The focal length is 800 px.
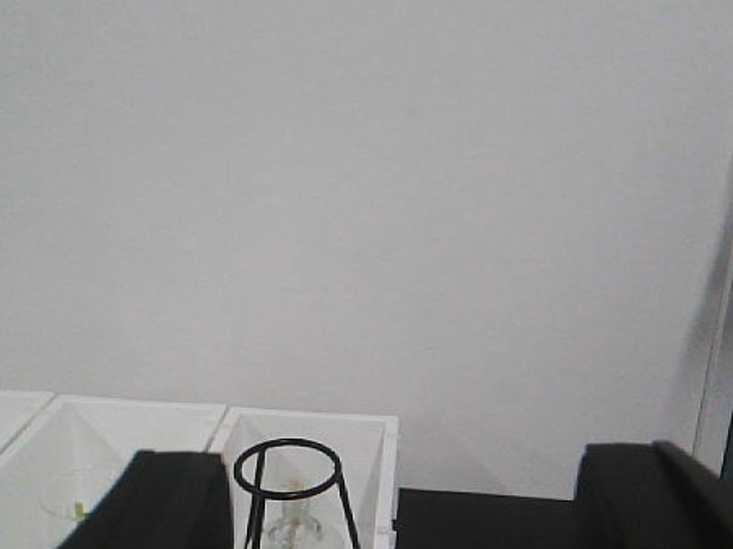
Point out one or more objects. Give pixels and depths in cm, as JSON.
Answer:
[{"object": "rack", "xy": [346, 528], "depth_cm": 64.7}]

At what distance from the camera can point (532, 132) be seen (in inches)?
27.59

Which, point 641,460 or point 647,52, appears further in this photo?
point 647,52

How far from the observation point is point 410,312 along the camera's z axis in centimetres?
76.1

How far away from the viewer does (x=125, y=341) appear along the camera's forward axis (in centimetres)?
79.7

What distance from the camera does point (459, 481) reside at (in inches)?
31.96

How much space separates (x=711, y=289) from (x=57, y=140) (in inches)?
23.99

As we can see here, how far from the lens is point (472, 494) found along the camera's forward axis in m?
0.81

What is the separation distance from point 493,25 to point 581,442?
0.41m

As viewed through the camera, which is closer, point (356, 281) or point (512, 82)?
point (512, 82)

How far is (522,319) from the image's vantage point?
75.2 centimetres

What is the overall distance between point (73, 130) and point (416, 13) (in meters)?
0.32

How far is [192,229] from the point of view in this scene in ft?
2.48

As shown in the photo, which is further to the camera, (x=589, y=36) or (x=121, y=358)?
(x=121, y=358)

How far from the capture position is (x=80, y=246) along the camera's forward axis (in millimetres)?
771

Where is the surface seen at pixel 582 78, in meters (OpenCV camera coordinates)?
(0.185, -0.168, 0.684)

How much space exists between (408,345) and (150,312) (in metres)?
0.25

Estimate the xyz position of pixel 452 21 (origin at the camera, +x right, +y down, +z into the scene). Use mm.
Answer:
(73, -213, 680)
